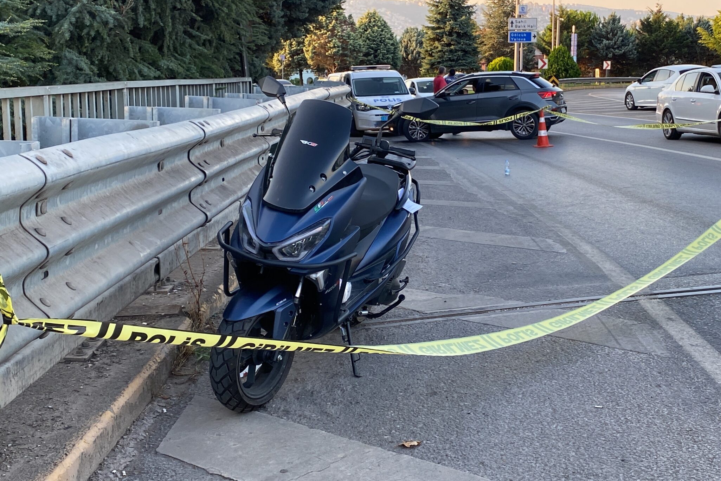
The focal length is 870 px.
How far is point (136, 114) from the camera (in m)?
7.988
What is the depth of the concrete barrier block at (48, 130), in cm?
640.6
